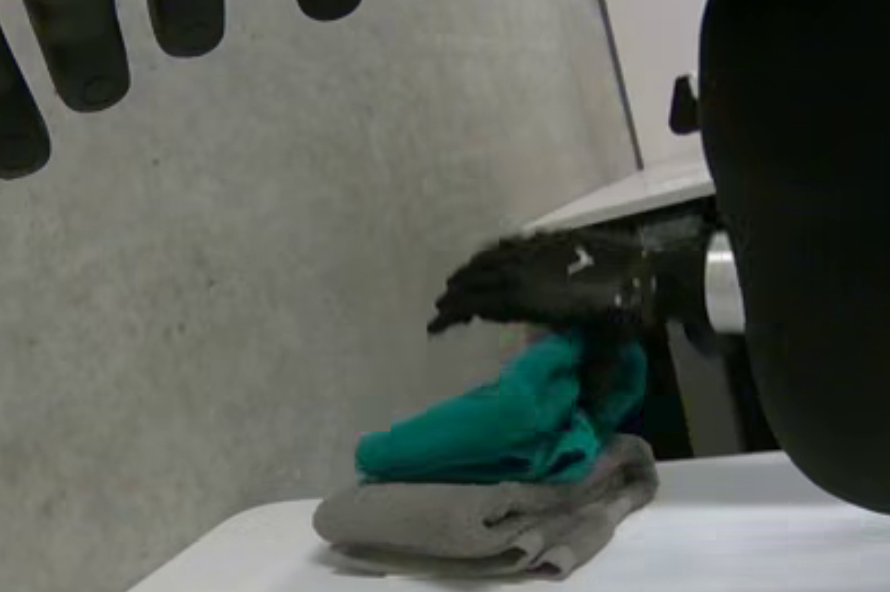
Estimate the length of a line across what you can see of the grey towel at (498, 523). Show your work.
Physical size ~ 26.2 cm
Opposite edges: (333, 554), (653, 495)
Apparent size = sqrt((653 - 333)**2 + (554 - 495)**2) = 325 px
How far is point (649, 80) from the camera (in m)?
2.458
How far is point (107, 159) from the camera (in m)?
0.894
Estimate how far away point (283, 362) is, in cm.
108.4
